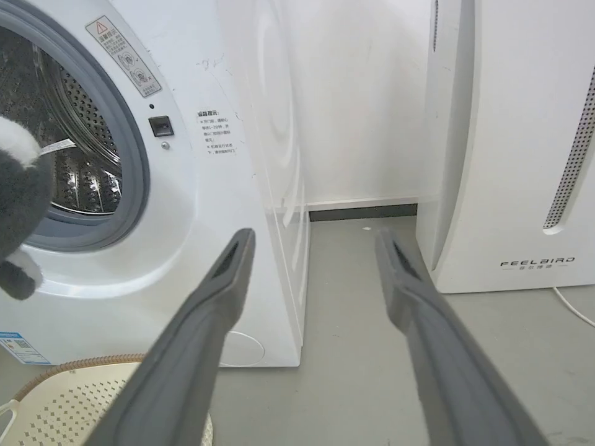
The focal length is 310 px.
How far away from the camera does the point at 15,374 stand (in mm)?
679

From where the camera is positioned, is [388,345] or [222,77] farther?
[388,345]

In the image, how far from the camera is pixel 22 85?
516 mm

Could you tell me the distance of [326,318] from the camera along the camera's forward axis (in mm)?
694

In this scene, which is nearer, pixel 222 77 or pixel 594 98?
pixel 222 77

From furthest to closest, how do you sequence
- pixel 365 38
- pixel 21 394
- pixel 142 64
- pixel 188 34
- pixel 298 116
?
pixel 298 116
pixel 365 38
pixel 21 394
pixel 142 64
pixel 188 34

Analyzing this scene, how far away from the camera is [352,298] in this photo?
728 millimetres

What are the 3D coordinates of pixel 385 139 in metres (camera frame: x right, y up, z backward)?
(0.242, 0.232, -0.832)

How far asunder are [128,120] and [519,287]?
0.787 metres

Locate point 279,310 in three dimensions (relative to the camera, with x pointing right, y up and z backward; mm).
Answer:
(-29, -138, -483)

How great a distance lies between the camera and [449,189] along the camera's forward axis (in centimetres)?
56.2

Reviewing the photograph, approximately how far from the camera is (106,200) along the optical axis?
543mm

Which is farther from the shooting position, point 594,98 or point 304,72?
point 304,72

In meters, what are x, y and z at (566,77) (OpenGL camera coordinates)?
(0.369, 0.200, -0.389)

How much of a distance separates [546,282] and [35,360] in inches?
43.49

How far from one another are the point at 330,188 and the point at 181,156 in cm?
62.4

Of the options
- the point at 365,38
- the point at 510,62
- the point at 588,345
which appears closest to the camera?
the point at 510,62

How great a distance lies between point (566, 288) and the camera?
0.647 meters

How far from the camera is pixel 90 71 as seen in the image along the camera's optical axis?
319mm

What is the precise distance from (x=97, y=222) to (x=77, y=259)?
0.219ft

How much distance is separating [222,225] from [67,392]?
0.415 metres

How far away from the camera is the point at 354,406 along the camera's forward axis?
1.728ft

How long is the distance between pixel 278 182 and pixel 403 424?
1.466 ft
